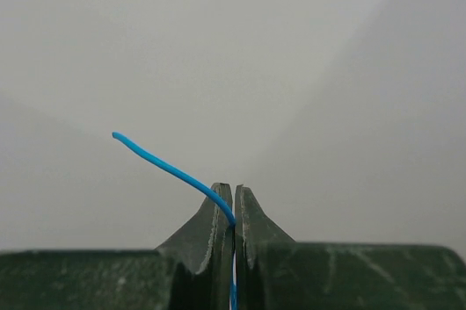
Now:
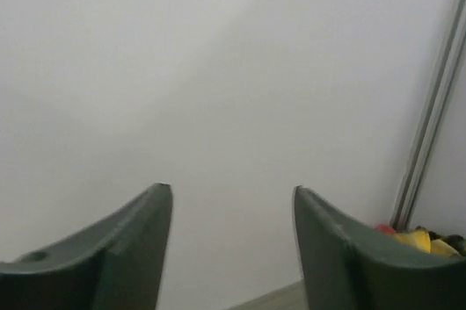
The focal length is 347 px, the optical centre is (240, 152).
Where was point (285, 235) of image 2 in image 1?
hidden
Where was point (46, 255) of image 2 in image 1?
on the gripper
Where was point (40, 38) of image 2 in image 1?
[163, 132]
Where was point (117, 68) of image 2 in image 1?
[217, 146]
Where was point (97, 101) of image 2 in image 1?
[203, 173]
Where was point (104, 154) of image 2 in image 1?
hidden
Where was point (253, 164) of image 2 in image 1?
[338, 213]
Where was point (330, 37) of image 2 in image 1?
[399, 93]
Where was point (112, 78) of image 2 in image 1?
[214, 154]
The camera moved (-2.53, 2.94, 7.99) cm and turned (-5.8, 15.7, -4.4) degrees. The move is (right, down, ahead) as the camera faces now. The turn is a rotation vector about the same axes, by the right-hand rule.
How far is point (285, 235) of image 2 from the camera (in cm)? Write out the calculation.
Match in image 1: hidden, so can't triangulate
Estimated depth ≈ 63.9 cm
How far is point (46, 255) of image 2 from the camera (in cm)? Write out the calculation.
Match in image 1: it moves with the camera, so can't triangulate
Estimated depth ≈ 7.5 cm
